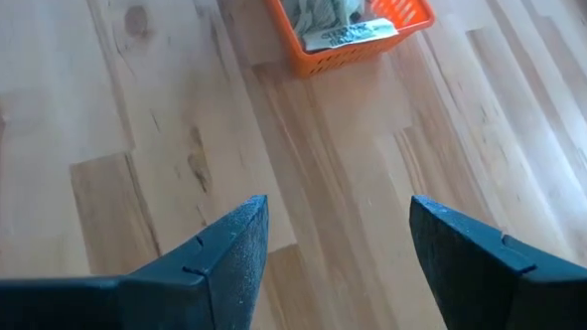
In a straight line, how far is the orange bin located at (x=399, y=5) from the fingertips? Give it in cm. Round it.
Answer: 21 centimeters
